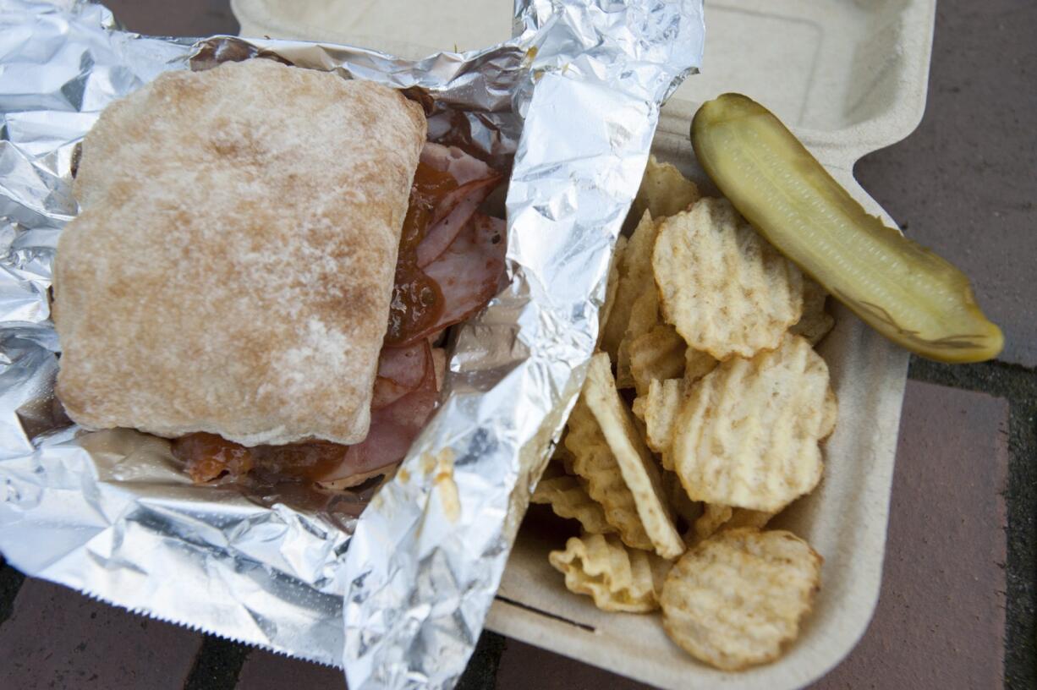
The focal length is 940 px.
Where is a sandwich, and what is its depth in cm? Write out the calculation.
Pixel: (267, 271)
Endpoints: (56, 326), (501, 221)
Apparent size = √((501 − 56)² + (326 − 221)²) = 457 px
Physical size ≈ 14.0 cm
Depth = focal length × physical size / apparent size = 940 × 14.0 / 457 = 28.8 cm
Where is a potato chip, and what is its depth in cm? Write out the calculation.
Pixel: (631, 456)
Endpoints: (591, 358), (674, 557)
Apparent size = √((674 − 591)² + (557 − 358)²) = 216 px
Physical size ≈ 6.5 cm
Depth = focal length × physical size / apparent size = 940 × 6.5 / 216 = 28.3 cm
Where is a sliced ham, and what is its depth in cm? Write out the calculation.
Pixel: (409, 354)
Endpoints: (294, 475), (500, 177)
Apparent size = √((500 − 294)² + (475 − 177)²) = 362 px
Physical size ≈ 12.1 cm
Depth = focal length × physical size / apparent size = 940 × 12.1 / 362 = 31.4 cm
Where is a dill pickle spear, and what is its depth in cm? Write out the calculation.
Pixel: (838, 236)
Endpoints: (695, 115), (990, 358)
Apparent size = √((990 − 695)² + (358 − 115)²) = 382 px
Physical size ≈ 12.2 cm
Depth = focal length × physical size / apparent size = 940 × 12.2 / 382 = 30.0 cm
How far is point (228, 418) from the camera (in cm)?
27.8
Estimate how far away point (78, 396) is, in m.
0.28
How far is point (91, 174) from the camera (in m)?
0.30
